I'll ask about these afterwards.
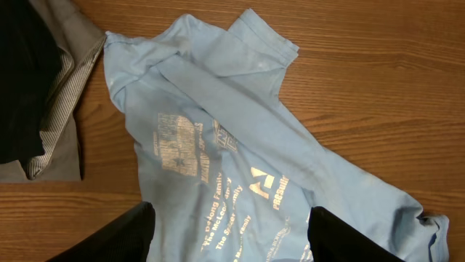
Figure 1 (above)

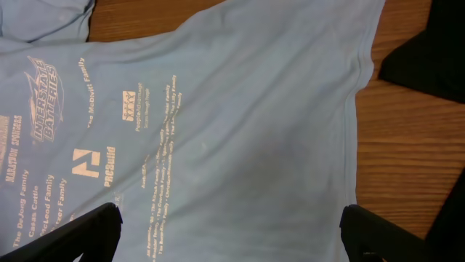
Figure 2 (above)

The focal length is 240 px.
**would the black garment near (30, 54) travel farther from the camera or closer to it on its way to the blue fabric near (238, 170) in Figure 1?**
Farther

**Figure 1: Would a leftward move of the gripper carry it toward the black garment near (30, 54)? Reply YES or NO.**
YES

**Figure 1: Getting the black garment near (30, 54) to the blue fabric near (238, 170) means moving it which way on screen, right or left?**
Right

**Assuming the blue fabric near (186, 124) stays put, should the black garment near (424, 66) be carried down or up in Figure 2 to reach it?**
Down

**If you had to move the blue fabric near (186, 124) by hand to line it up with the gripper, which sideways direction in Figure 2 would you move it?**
Right

